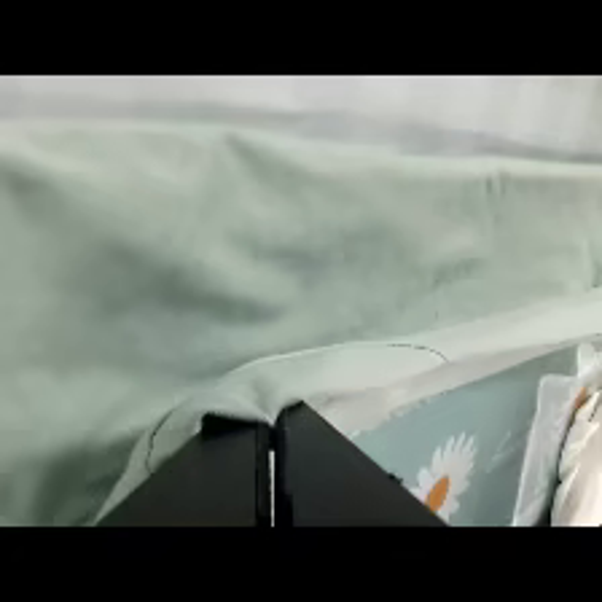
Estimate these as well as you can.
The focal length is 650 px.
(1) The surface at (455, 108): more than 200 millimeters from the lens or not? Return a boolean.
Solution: True
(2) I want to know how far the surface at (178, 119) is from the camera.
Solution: 235 millimeters
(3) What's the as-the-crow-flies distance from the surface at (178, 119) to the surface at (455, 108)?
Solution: 182 millimeters
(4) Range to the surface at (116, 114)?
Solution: 217 millimeters
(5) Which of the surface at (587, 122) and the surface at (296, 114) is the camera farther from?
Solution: The surface at (587, 122)
